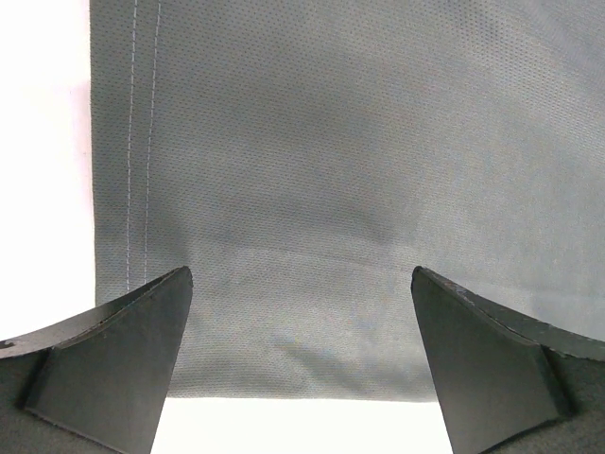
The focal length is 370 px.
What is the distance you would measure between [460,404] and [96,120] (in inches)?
5.78

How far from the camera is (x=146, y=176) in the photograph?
14.0 centimetres

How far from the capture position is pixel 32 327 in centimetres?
16.1

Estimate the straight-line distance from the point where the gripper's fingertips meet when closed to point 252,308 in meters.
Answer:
0.038

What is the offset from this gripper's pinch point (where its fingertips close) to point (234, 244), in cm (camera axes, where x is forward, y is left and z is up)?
(0.9, 2.7, 1.3)

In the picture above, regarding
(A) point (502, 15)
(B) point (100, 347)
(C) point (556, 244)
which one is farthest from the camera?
(C) point (556, 244)

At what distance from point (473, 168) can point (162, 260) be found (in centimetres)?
13.8

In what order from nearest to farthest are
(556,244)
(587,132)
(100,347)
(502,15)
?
(100,347)
(502,15)
(587,132)
(556,244)

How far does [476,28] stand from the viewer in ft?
0.433

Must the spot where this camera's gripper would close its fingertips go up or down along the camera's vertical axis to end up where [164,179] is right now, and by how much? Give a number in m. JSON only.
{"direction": "up", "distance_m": 0.038}

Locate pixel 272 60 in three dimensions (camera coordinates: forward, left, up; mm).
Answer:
(128, 10, 60)

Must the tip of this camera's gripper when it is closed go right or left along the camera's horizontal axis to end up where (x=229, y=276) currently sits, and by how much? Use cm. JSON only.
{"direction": "left", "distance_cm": 3.1}

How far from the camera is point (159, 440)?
20.7 centimetres

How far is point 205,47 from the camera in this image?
123 millimetres

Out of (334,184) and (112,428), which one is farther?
(334,184)

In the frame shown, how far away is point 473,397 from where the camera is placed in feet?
0.316

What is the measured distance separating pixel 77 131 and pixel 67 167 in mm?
14

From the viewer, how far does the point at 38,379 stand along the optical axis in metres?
0.065

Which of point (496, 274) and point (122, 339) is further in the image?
point (496, 274)

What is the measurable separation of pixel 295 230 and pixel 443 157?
6.9 centimetres

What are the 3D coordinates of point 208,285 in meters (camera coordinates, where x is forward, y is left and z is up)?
(0.165, 0.042, -0.022)

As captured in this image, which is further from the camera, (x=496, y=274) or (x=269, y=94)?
(x=496, y=274)

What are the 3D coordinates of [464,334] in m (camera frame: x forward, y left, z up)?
(0.101, -0.044, -0.027)

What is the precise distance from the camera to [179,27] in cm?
11.9

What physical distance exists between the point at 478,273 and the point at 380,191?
73mm

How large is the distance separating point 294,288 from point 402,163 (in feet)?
0.242

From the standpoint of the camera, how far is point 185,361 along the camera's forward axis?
0.183 metres
